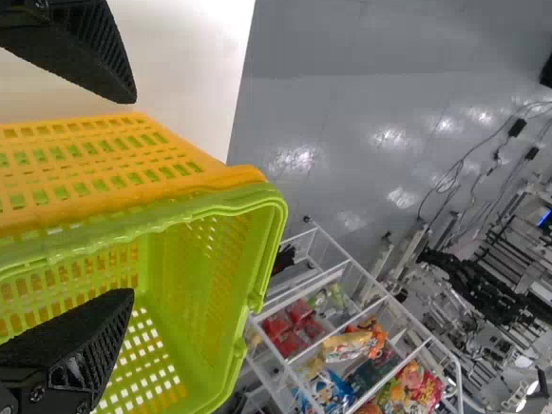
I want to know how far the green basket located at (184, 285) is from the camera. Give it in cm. Roughly 45.5 centimeters
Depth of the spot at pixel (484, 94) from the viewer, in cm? Roughly 278.9 centimeters
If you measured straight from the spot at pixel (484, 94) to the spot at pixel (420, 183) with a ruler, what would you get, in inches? Roughly 32.5 inches
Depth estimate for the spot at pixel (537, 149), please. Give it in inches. Roughly 203.2 inches
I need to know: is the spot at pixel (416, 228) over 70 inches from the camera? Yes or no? Yes
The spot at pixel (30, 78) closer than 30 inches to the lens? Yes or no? Yes
